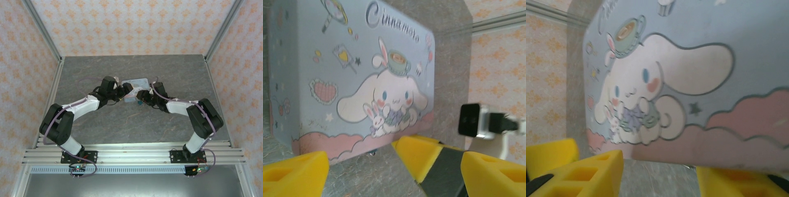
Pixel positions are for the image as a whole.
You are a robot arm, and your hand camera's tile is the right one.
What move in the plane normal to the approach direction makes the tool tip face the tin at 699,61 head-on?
0.015 m right and 0.058 m up
